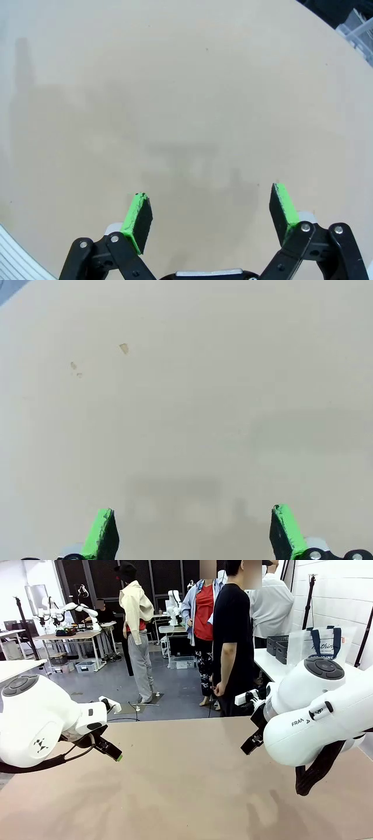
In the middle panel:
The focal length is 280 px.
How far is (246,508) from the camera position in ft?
0.874

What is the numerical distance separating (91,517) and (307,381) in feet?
0.895

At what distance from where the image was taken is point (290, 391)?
0.280 meters

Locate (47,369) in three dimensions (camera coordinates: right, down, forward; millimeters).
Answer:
(-173, -63, 322)

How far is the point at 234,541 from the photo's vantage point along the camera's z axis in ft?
0.860

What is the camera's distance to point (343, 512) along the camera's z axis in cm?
25.2

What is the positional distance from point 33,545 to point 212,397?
0.900 ft

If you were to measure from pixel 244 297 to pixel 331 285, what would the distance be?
11.3cm

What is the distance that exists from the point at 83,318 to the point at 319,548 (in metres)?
0.343

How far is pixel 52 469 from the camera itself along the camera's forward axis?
30.0cm

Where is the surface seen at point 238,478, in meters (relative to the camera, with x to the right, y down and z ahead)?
(0.051, 0.057, 0.273)

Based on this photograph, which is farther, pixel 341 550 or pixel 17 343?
pixel 17 343

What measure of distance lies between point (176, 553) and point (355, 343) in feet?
0.995

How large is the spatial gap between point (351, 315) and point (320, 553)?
0.298 meters

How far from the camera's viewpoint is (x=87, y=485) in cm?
29.1

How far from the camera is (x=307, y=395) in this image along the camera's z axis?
0.277m

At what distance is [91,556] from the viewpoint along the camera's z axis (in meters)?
0.097

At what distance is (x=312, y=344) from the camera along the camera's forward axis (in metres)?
0.284

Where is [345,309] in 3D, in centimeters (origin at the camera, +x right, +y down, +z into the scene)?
(18.5, -13.5, 28.6)
